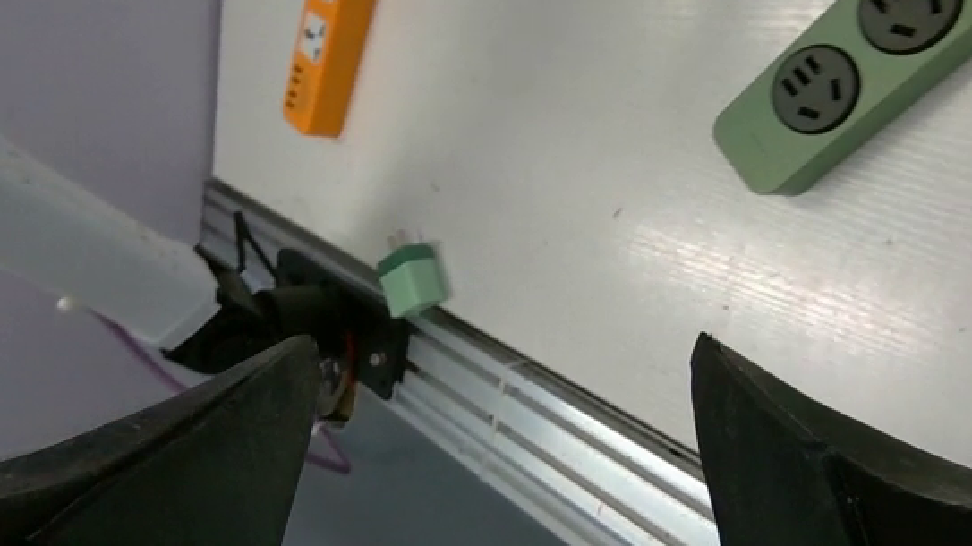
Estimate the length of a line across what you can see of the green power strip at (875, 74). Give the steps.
Actual span ≈ 5.0 cm
Edge pixels: (825, 13), (903, 109)
Span in pixels = √((903 - 825)² + (109 - 13)²) = 124 px
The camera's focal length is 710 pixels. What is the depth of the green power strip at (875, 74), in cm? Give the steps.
Depth = focal length · actual span / span in pixels = 710 · 5.0 / 124 = 28.6 cm
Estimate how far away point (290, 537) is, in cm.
72.0
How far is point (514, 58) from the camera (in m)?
0.449
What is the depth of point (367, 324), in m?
0.571
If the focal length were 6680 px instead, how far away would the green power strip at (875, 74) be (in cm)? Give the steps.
Depth = focal length · actual span / span in pixels = 6680 · 5.0 / 124 = 269.4 cm
